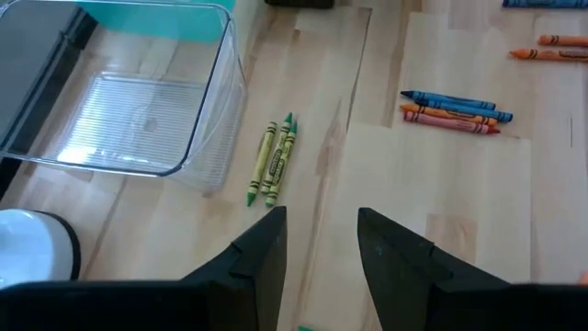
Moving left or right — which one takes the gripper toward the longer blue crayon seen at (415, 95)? right
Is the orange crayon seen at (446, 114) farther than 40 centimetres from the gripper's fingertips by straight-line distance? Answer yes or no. No.
